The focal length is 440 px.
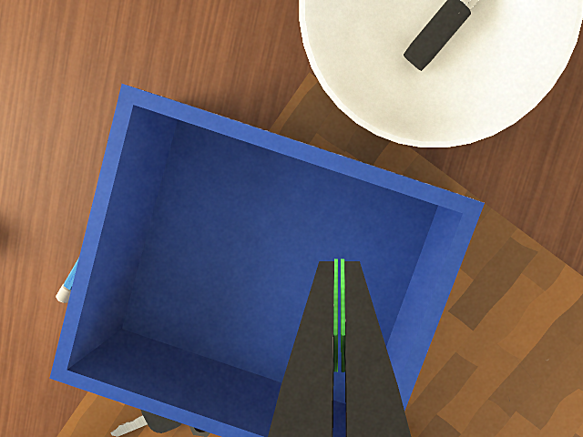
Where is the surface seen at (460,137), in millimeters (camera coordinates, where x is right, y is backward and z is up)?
(88, -224, 42)

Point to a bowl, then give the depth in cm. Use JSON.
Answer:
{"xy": [457, 79], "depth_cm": 24.9}

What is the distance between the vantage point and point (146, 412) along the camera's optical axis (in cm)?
30.7

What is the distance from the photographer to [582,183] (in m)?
0.25

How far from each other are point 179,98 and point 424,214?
0.17m

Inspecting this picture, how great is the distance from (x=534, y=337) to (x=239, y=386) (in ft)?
0.61

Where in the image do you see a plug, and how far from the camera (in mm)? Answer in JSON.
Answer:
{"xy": [438, 32], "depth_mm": 237}

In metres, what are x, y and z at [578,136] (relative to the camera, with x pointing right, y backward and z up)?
(0.169, -0.249, 0.049)

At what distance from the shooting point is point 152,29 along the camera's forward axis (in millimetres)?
275

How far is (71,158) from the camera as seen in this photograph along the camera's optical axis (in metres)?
0.29

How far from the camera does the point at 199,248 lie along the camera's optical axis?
0.29 meters

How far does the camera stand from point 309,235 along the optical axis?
275mm

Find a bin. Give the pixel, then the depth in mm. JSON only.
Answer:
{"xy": [241, 264], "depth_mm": 283}

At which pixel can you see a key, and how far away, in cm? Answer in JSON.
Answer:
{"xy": [148, 420], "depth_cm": 30.8}

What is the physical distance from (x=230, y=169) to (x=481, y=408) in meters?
0.22

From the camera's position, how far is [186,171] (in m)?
0.28

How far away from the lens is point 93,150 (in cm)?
29.0
